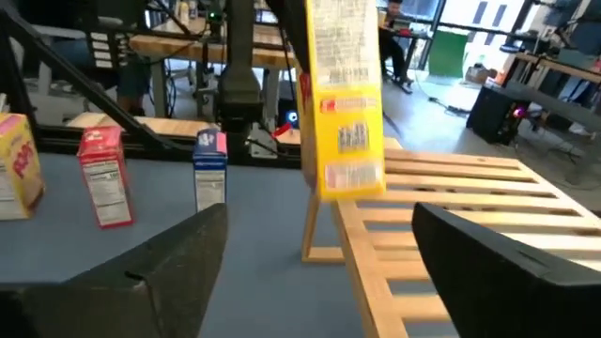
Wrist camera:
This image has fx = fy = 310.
To push the red box @ (100, 145) out of the shot without it ever being centred, should the camera turn left or right?
Right.
Suppose you trimmed away the right half of the picture. Would most of the red box @ (100, 145) remain?
Yes.
